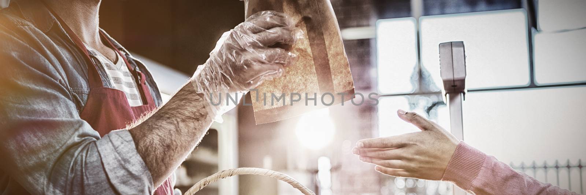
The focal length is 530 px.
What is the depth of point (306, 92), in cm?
92.0
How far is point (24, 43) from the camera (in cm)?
86.2
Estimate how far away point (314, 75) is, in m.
0.916
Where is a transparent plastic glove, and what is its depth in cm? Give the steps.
Position in the image: (245, 60)
Edges: (206, 98), (289, 19)
Size in pixels = √((289 − 206)² + (98 − 19)²) = 115 px
Physical size ≈ 19.0 cm
Depth = focal length × physical size / size in pixels = 530 × 19.0 / 115 = 87.6 cm
